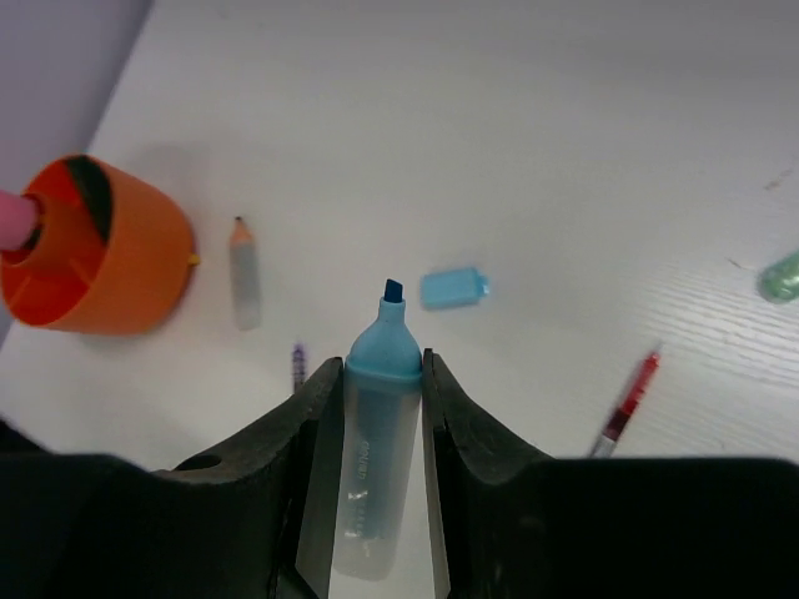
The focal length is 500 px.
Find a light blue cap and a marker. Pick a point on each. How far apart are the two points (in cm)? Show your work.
Light blue cap: at (458, 287), depth ≈ 33.6 cm
Marker: at (622, 412), depth ≈ 29.1 cm
Gap in the image plane ≈ 11.9 cm
Depth gap = 33.6 - 29.1 = 4.5 cm
Straight-line distance = √(gap in the image plane² + depth gap²) = √(11.9² + 4.5²) = 12.7 cm
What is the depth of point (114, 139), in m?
0.546
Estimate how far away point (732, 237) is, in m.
0.290
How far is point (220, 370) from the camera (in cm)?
42.3
